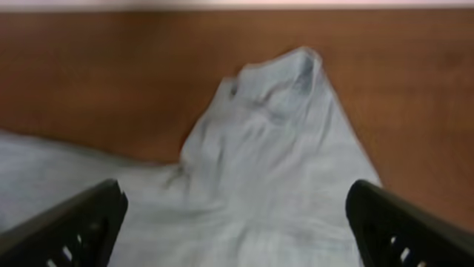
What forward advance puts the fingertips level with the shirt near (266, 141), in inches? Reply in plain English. The approach-axis offset between the TCP and the shirt near (266, 141) is 6.6 inches.
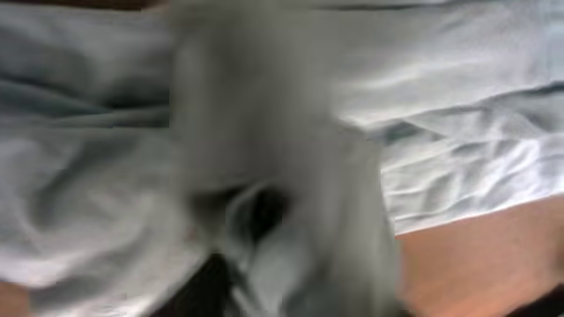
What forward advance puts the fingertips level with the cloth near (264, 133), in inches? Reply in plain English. The approach-axis offset between the TCP and the cloth near (264, 133) is 1.2 inches.
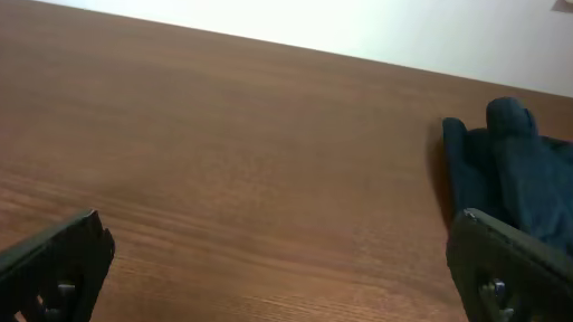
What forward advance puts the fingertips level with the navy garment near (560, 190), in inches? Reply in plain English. The approach-axis offset between the TCP and the navy garment near (560, 190) is 7.1 inches.
